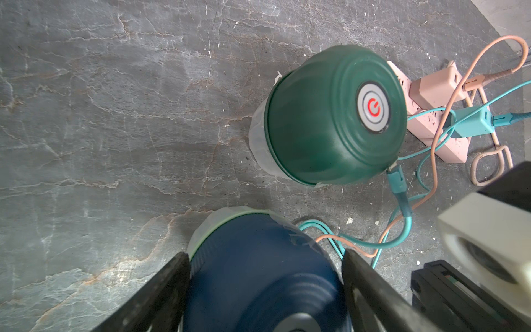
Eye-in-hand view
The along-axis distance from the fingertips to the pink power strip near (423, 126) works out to 8.0 in.
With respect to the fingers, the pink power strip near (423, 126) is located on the right.
